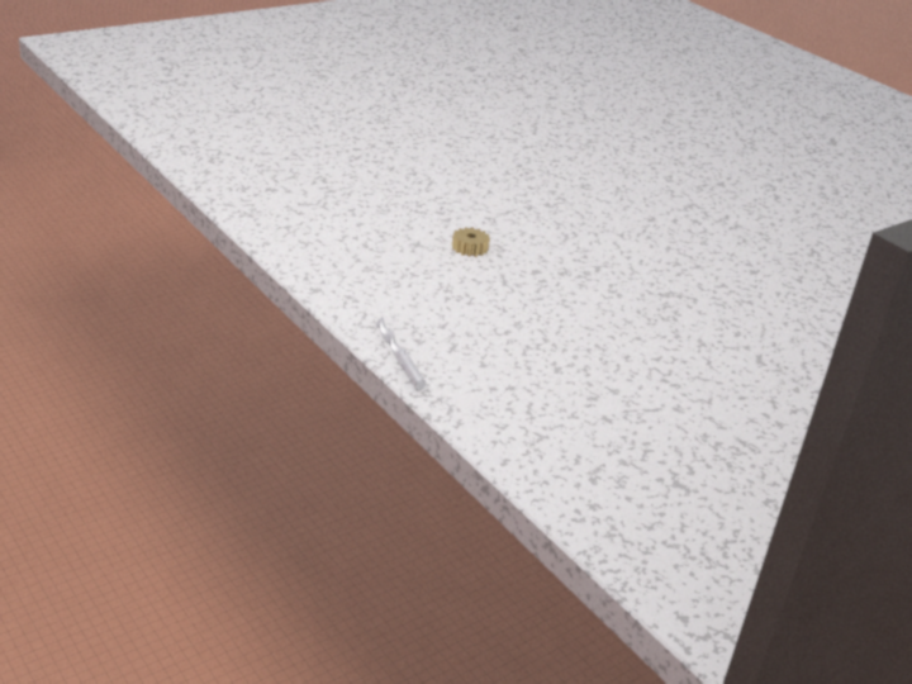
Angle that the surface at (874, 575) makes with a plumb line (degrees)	0
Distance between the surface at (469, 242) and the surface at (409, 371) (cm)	22.7
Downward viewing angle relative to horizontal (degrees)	33
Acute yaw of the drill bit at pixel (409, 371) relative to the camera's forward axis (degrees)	26
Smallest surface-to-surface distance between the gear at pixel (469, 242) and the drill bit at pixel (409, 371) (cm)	15.6
